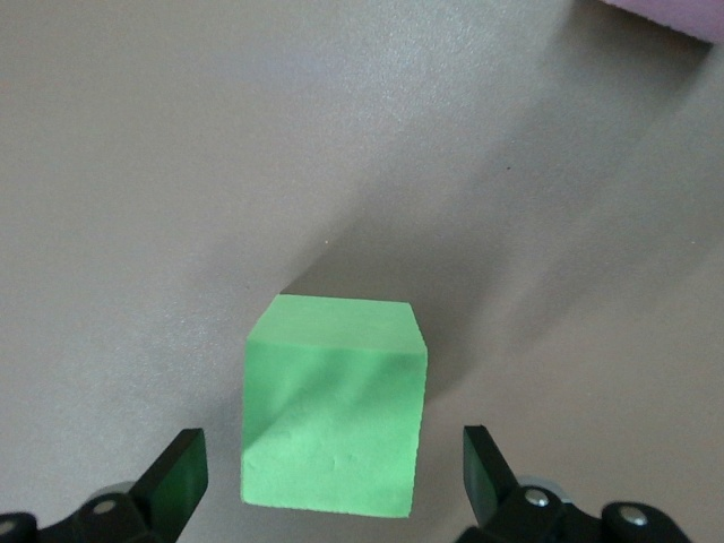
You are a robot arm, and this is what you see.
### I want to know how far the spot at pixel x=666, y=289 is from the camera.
7.5 in.

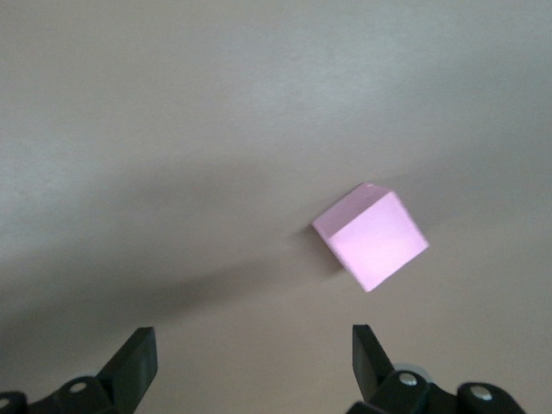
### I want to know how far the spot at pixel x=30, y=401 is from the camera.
12.3 in.

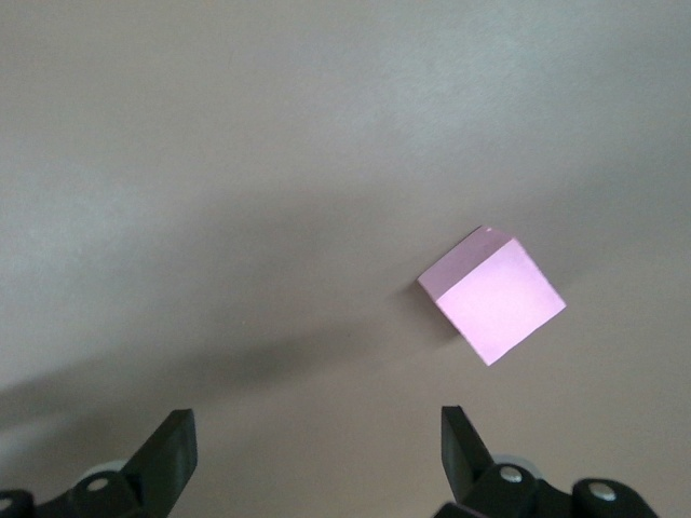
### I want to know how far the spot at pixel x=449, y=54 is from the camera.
11.1 in.

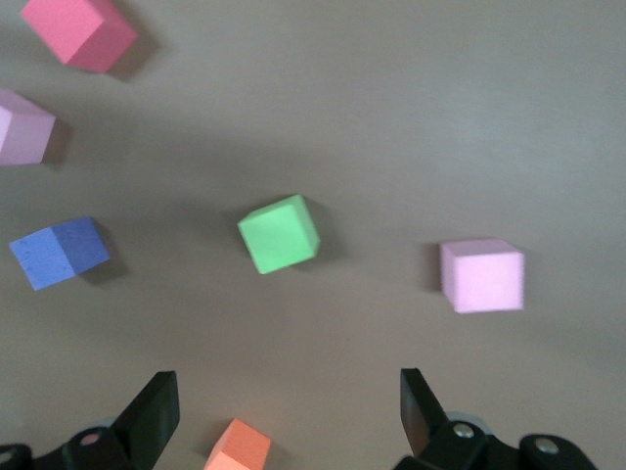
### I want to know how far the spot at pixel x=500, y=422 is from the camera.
18.7 in.

